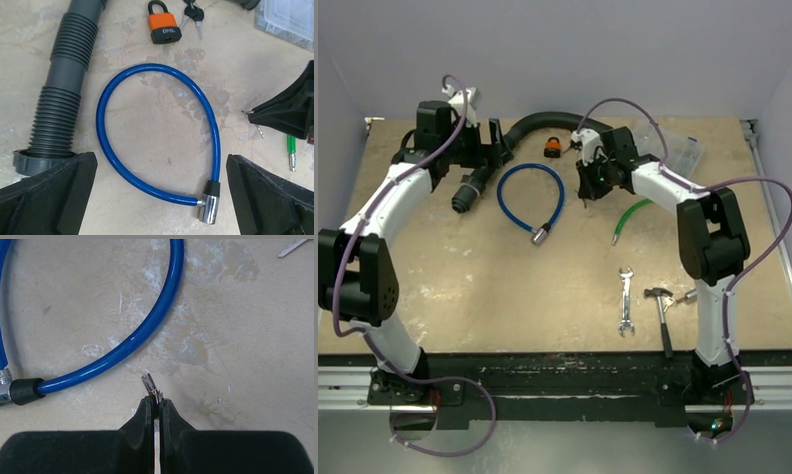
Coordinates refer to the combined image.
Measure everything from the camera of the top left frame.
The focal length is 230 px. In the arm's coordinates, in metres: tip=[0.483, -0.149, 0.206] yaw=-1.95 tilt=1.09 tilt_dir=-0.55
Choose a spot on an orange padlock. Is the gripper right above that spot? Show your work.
Orange padlock: at (162, 28)
Where the gripper would land: (124, 165)
Offset right in the image ~ 0.045 m
Offset up in the image ~ 0.204 m
Image right, in the arm's axes = (cos(yaw), sin(yaw)) = (cos(-1.95), sin(-1.95)) = (-0.370, -0.929)
Image up, in the arm's axes = (-sin(yaw), cos(yaw)) = (0.929, -0.370)
Move = offset right * image right + offset up * image up = 0.045 * (-0.370, -0.929) + 0.204 * (0.929, -0.370) = (0.173, -0.117) m
New position = tip + move = (0.483, -0.149) + (0.173, -0.117) = (0.656, -0.266) m
Distance to move = sqrt(0.173**2 + (-0.117)**2) = 0.209 m
Lined up (within 0.02 m)? 0.209 >= 0.02, so no
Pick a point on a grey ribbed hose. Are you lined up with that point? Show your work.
Grey ribbed hose: at (63, 98)
Where the gripper would land: (124, 165)
Offset right in the image ~ -0.080 m
Offset up in the image ~ 0.073 m
Image right, in the arm's axes = (cos(yaw), sin(yaw)) = (cos(-1.95), sin(-1.95)) = (-0.370, -0.929)
Image up, in the arm's axes = (-sin(yaw), cos(yaw)) = (0.929, -0.370)
Move = offset right * image right + offset up * image up = -0.080 * (-0.370, -0.929) + 0.073 * (0.929, -0.370) = (0.097, 0.047) m
New position = tip + move = (0.483, -0.149) + (0.097, 0.047) = (0.580, -0.102) m
Distance to move = sqrt(0.097**2 + 0.047**2) = 0.108 m
Lined up (within 0.02 m)? 0.108 >= 0.02, so no
